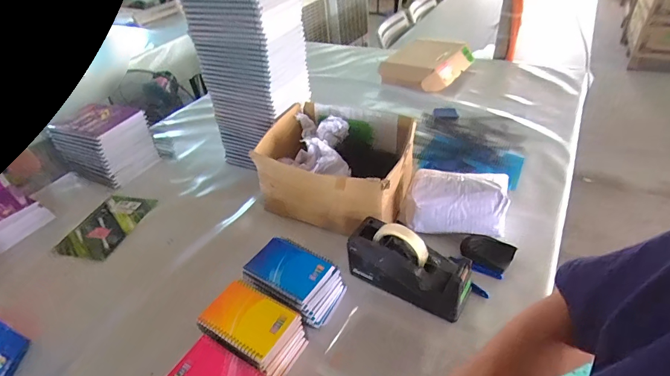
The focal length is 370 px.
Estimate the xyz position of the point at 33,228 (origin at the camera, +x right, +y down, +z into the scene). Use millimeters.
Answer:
(-639, 85, 793)

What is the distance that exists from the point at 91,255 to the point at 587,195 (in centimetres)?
180.4

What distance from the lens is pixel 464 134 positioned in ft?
3.149

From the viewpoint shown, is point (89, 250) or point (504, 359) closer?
point (504, 359)

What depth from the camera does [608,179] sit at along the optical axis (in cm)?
174.1

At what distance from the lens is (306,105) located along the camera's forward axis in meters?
0.884

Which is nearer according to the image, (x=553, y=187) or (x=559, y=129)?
(x=553, y=187)

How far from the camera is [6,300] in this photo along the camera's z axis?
0.683 metres

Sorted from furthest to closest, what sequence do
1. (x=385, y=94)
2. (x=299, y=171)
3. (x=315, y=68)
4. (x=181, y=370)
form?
1. (x=315, y=68)
2. (x=385, y=94)
3. (x=299, y=171)
4. (x=181, y=370)

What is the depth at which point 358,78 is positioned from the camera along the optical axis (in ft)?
4.413

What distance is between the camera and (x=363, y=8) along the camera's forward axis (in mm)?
2418

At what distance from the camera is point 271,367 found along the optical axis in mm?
527

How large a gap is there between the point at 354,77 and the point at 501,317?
0.989 meters

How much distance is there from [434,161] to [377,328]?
1.508ft

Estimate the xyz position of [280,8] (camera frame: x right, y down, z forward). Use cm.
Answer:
(-11.4, -37.3, 77.7)

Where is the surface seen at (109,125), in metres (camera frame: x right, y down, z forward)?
(-0.555, -0.154, 0.921)

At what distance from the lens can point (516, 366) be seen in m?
0.355

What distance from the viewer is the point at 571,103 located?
1.062 m

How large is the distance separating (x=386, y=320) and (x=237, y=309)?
0.240 m

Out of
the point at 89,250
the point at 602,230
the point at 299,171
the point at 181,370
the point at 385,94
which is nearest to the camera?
the point at 181,370

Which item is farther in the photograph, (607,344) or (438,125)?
(438,125)

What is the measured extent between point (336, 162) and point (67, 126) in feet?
2.211

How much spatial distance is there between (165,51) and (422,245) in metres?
1.637
